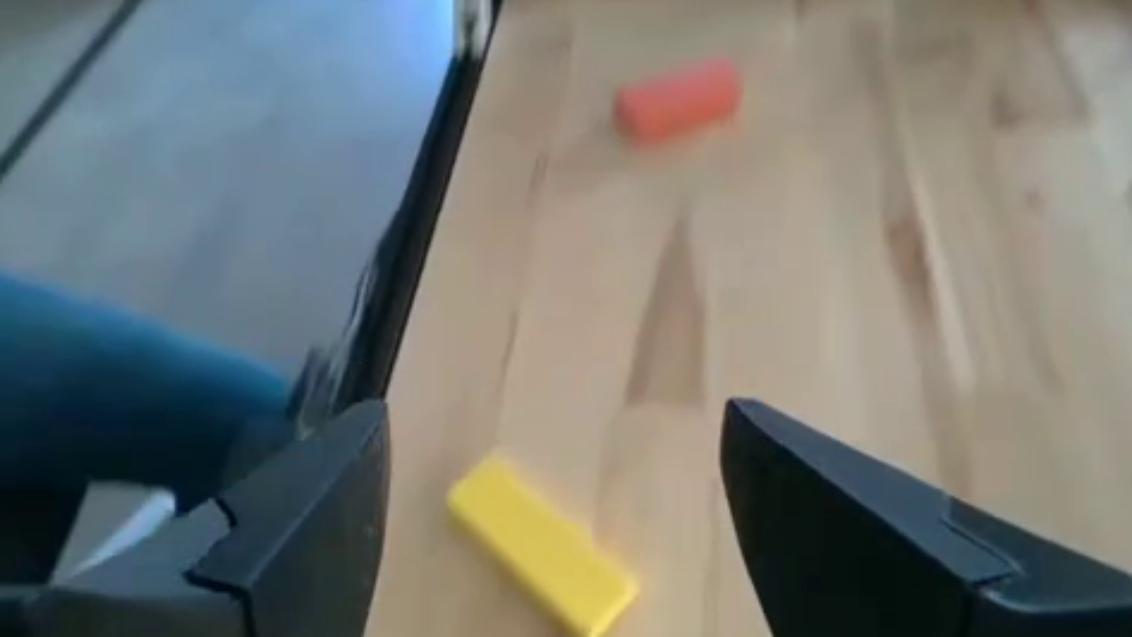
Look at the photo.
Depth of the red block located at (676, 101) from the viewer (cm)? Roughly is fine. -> Its depth is about 41 cm.
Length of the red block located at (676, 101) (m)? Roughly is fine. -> It measures roughly 0.07 m.
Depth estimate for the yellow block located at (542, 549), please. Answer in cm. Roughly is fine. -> The camera is 26 cm from the yellow block located at (542, 549).
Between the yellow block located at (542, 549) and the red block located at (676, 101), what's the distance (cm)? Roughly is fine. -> roughly 25 cm
